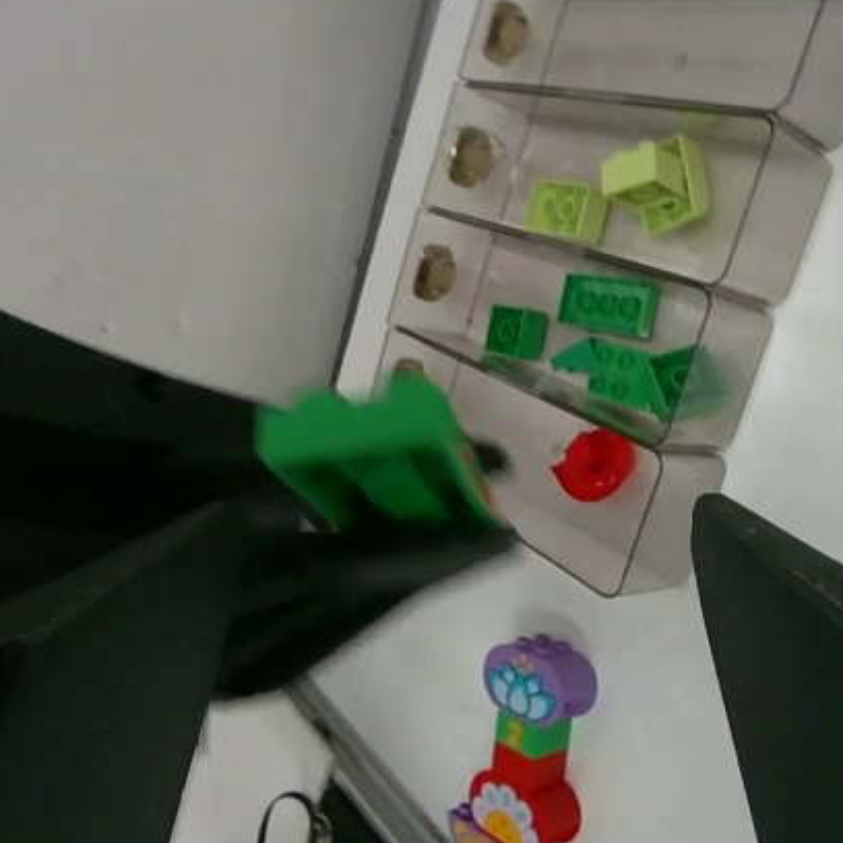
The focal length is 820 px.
Ignoring sideways offset, the tray seen at (x=821, y=32) is ahead of the fingertips along the tool axis by 264 mm.
The lateral offset of the tray seen at (x=821, y=32) from the gripper fingertips is 146 mm right.
